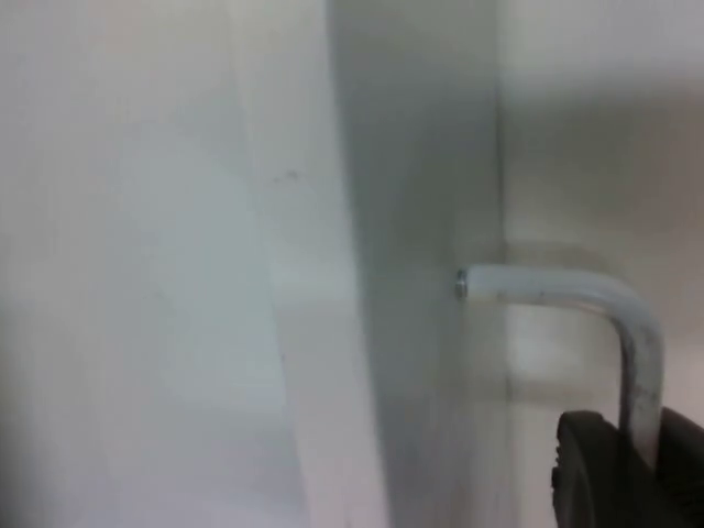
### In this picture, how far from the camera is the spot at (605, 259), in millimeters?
130 mm.

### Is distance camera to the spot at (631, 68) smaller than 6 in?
Yep.

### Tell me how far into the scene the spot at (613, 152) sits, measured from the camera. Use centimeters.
12.4 cm.

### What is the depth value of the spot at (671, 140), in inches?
4.7 in.

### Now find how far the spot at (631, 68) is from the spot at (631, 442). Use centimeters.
6.3 cm.

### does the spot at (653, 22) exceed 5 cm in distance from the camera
Yep.

